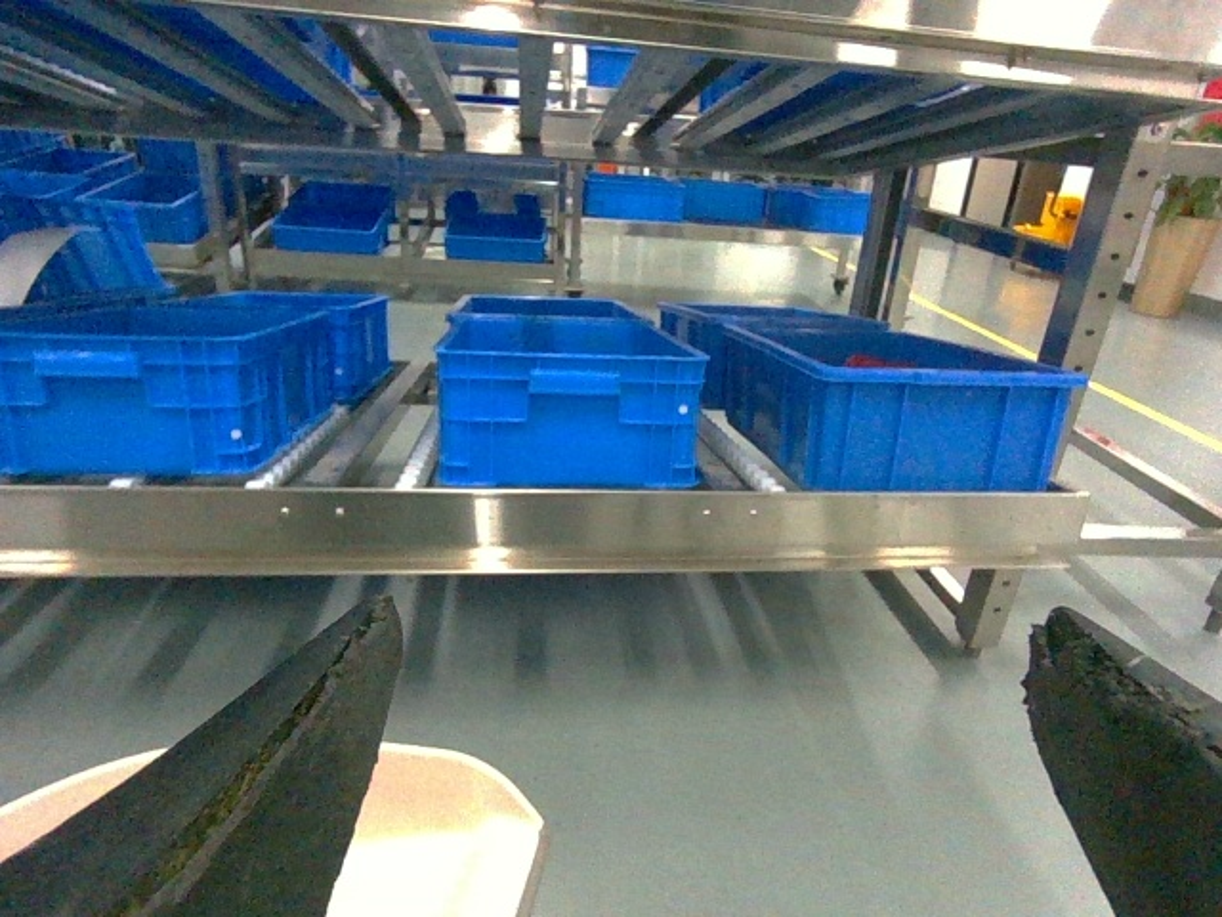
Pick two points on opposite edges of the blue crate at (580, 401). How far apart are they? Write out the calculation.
Actual size: about 30.8 cm
Edge pixels: (439, 400), (697, 403)
Size in pixels = sqrt((697 - 439)^2 + (403 - 400)^2) = 258 px
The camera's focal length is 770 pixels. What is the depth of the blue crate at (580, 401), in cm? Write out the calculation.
Distance = focal length * actual size / size in pixels = 770 * 30.8 / 258 = 91.9 cm
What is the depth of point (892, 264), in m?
1.653
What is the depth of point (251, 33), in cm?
83.3
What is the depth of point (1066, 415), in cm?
97.6
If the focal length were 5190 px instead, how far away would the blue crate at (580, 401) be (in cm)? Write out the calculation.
Distance = focal length * actual size / size in pixels = 5190 * 30.8 / 258 = 619.6 cm
